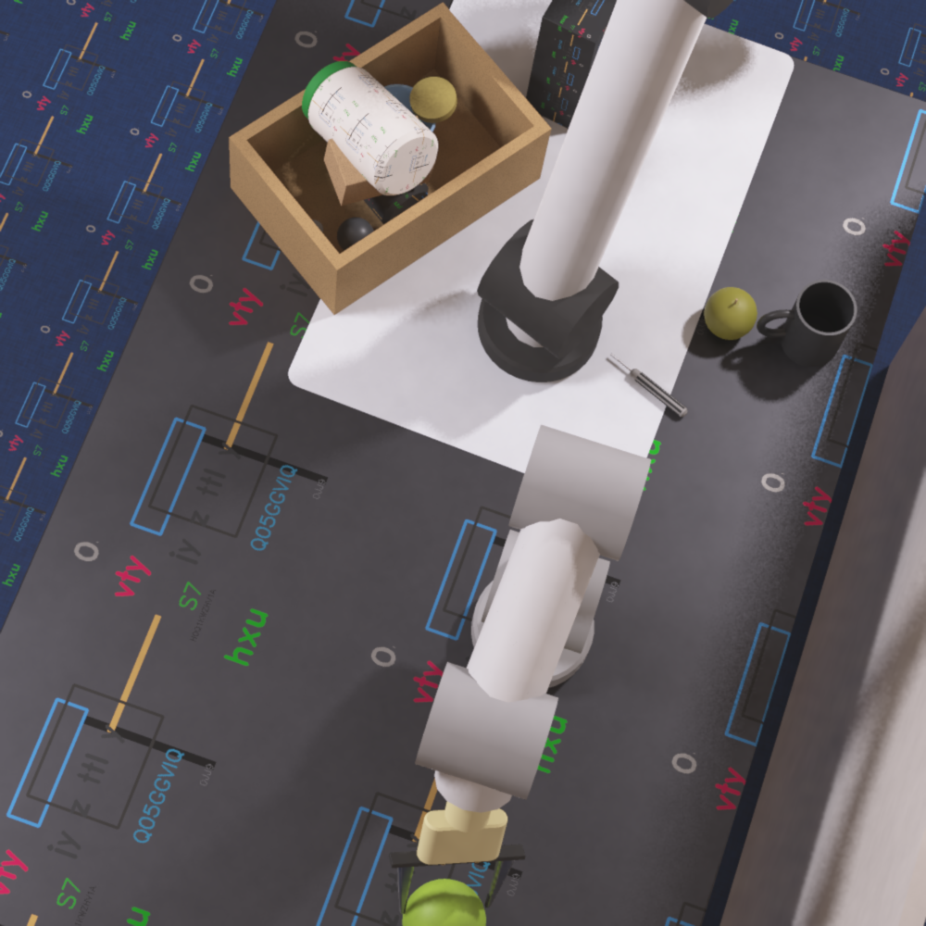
Prompt: depth from camera for the screwdriver at pixel (656, 390)
Response: I'd say 2.70 meters.

Prompt: Does point (625, 114) appear closer to the camera than the ball at pixel (353, 231) in this picture? Write 1 for yes and 0 for no.
Response: 1

Prompt: How far does the box at pixel (566, 56) lie from the point of view of this shot?
Response: Close to 2.69 meters.

Prompt: Compare the depth of point (642, 77) and point (261, 435); which is closer to the camera?
Response: Point (642, 77) is nearer the lens.

Prompt: In this picture, how far from the camera is point (32, 229)?
Response: It's 3.51 meters away.

Prompt: For this image, determine the depth of the mug at pixel (814, 323).
Response: Estimated at 2.75 meters.

